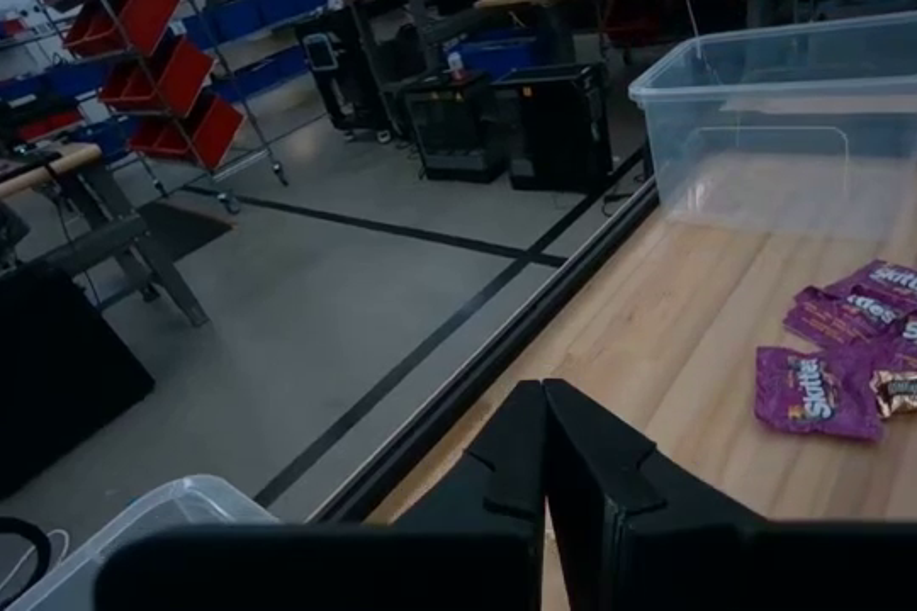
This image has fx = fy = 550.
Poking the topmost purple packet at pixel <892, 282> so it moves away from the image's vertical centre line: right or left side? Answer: left
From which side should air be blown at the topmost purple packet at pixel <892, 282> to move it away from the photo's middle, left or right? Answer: left
